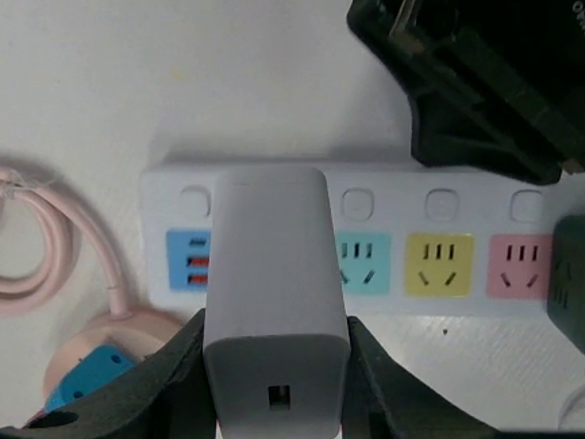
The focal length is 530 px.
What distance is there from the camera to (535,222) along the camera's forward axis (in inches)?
10.20

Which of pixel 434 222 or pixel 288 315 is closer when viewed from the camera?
pixel 288 315

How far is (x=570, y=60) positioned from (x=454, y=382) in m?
0.218

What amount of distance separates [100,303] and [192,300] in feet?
0.250

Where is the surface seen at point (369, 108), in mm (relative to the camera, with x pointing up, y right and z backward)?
(59, 41, -287)

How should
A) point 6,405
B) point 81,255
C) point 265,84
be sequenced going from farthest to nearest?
point 6,405 > point 81,255 > point 265,84

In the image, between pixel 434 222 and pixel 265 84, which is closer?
pixel 434 222

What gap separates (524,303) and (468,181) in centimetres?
7.1

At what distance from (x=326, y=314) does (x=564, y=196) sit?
0.635 feet

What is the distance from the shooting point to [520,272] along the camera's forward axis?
0.264 meters

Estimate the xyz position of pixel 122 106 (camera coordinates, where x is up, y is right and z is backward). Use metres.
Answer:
(0.063, -0.095, -0.302)

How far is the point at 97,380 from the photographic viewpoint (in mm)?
269

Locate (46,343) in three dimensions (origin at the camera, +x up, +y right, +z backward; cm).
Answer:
(-7.9, -15.7, -33.5)

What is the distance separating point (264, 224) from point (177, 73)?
19.2 centimetres

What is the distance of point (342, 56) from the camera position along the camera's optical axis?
0.933ft

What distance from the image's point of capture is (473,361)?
1.001ft

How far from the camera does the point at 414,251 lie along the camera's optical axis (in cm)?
26.8

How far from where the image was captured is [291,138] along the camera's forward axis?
0.967 feet

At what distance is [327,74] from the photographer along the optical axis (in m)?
0.287

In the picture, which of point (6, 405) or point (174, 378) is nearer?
point (174, 378)

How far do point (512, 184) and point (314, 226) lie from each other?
0.537 feet

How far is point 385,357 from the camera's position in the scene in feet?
0.349

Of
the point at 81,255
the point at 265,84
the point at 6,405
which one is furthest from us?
the point at 6,405
